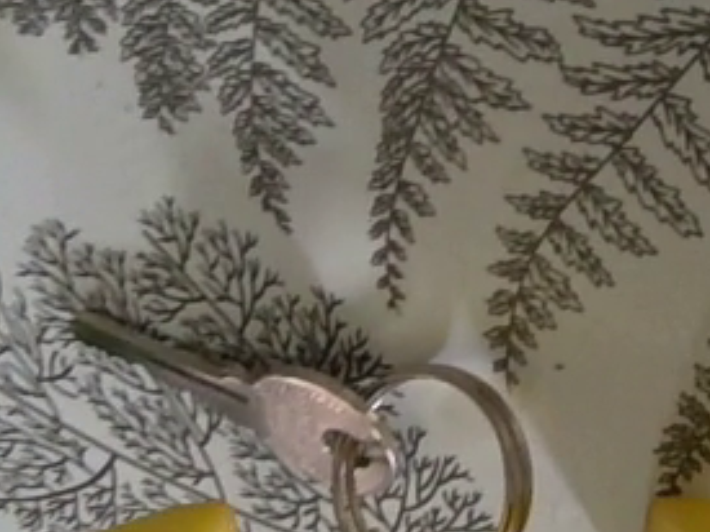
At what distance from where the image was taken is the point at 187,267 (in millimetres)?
104

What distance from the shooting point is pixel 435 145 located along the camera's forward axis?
0.285 ft

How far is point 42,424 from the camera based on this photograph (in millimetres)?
123

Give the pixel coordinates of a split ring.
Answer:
(432, 476)

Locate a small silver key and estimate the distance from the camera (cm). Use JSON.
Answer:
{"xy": [233, 388], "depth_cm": 10.7}

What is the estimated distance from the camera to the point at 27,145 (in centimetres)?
10.7

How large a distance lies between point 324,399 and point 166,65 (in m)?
0.035

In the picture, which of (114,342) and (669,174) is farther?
(114,342)

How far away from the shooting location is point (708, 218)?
0.260 feet

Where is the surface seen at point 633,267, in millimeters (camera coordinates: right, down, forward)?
(23, 0, 84)

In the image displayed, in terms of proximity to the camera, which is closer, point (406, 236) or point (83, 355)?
point (406, 236)

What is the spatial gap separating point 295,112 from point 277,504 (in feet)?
0.146

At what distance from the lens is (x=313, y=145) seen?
92mm

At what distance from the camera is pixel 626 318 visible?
8.6 centimetres

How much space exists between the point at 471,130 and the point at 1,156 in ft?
0.175

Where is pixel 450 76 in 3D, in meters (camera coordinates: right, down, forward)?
(0.008, -0.016, 0.084)

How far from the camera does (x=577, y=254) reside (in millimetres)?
85

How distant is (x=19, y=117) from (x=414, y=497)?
56 millimetres
